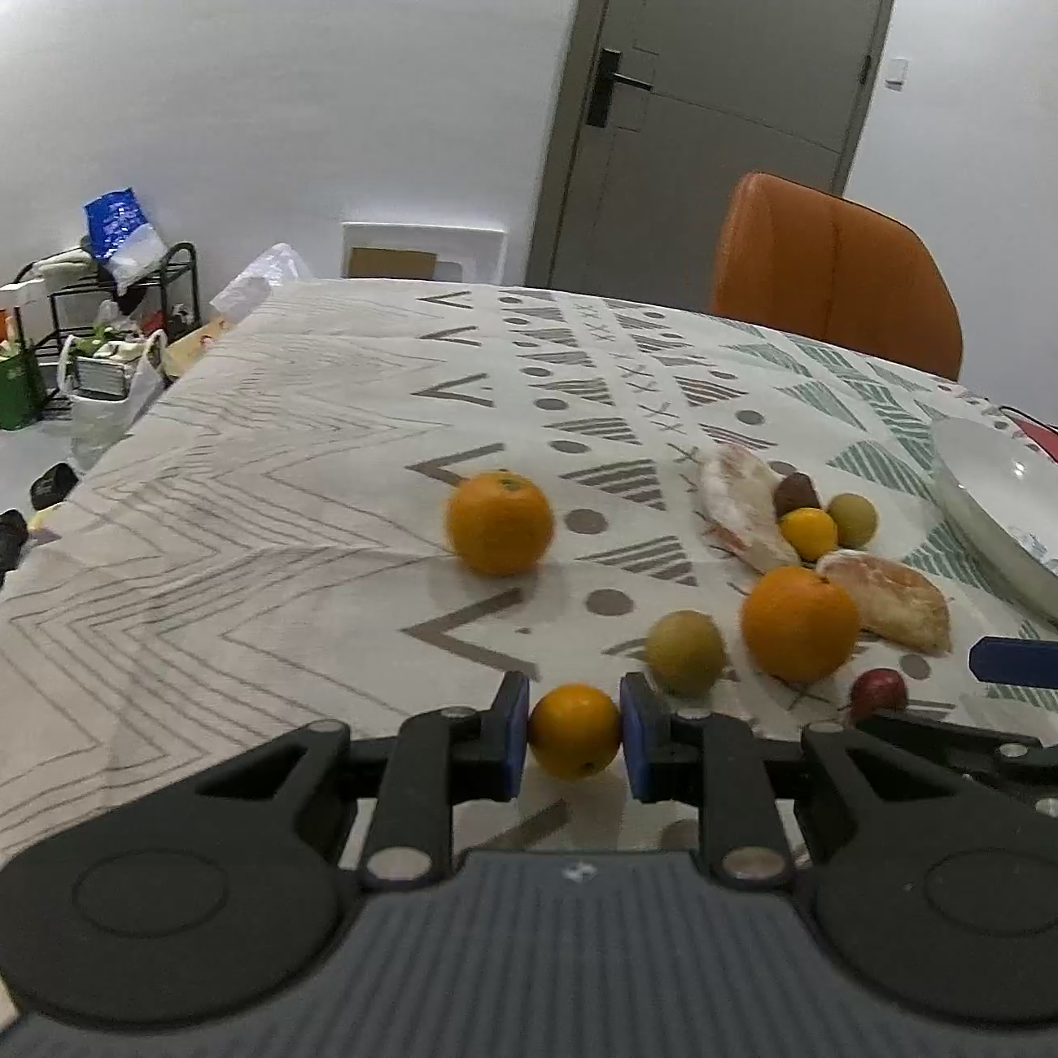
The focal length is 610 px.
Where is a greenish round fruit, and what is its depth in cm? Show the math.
Location: (686, 648)
Opposite edges: (666, 615), (705, 692)
Size in pixels = √((705 − 666)² + (692 − 615)²) = 86 px
Real size ≈ 2.9 cm
Distance = focal length × real size / size in pixels = 610 × 2.9 / 86 = 20.6 cm
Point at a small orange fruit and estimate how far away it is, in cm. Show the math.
Location: (500, 516)
Opposite edges: (446, 523), (553, 523)
Size in pixels = 553 − 446 = 107 px
Real size ≈ 3.8 cm
Distance = focal length × real size / size in pixels = 610 × 3.8 / 107 = 21.7 cm
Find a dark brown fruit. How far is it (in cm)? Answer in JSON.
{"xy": [880, 688], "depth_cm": 18.5}
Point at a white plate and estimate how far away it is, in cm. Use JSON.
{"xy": [1038, 526], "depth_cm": 34.7}
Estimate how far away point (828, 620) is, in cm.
19.4
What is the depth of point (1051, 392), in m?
0.885
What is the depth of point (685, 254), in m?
1.623
